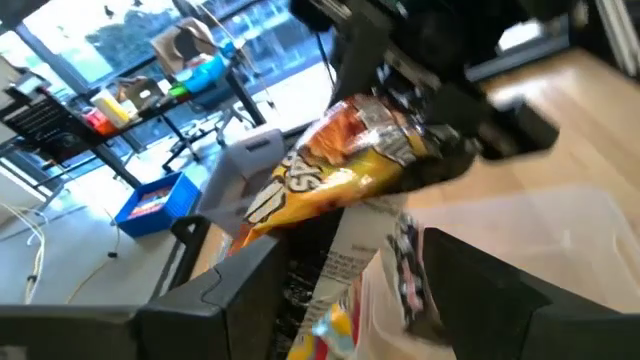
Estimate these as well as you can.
Does the camera see the surface at column 150, row 254 from a shorter distance than the surface at column 429, row 244? (yes/no)
No
camera to the surface at column 114, row 77 distance pls
It's about 11.5 feet away.
distance camera the surface at column 92, row 120
I'd estimate 6.8 feet.
Of the surface at column 85, row 212 and the surface at column 338, row 332, which sits deeper in the scene?
That's the surface at column 85, row 212.
